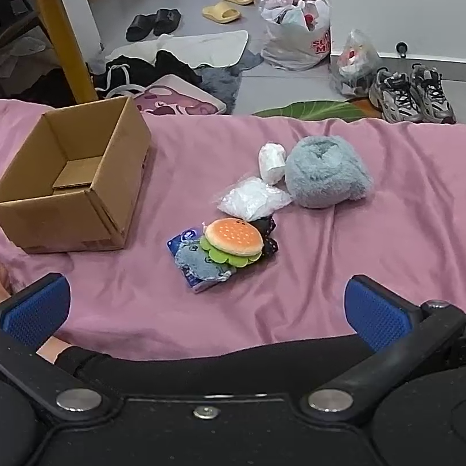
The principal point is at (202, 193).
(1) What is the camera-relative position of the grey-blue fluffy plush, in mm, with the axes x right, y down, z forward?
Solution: (117, -3, 405)
